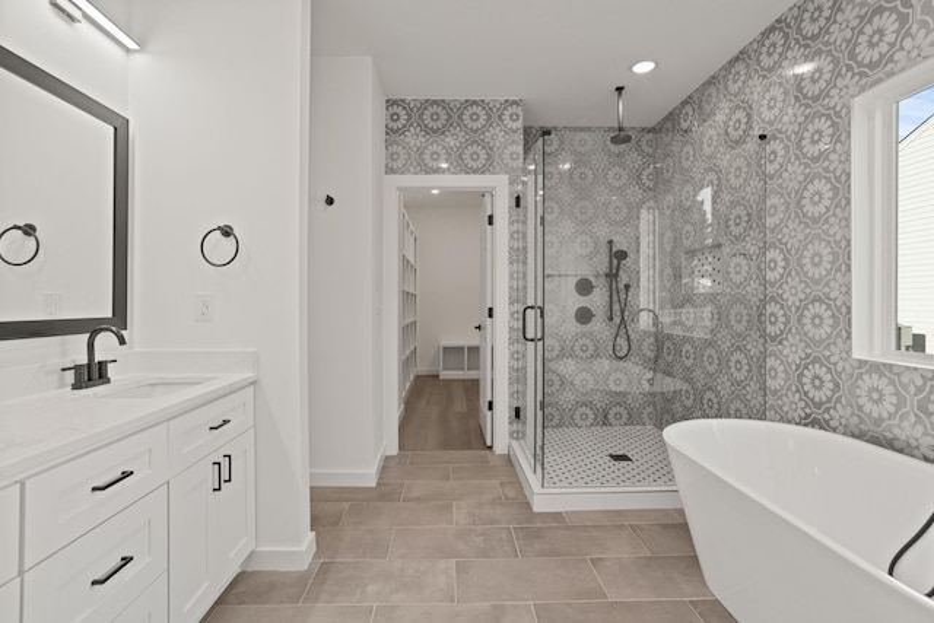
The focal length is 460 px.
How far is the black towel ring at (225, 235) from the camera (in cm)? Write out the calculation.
Opposite edges: (219, 224), (219, 268)
Physical span ≈ 18.4 cm
Apparent span = 268 − 224 = 44 px
Distance = focal length × physical span / apparent span = 460 × 18.4 / 44 = 192.4 cm
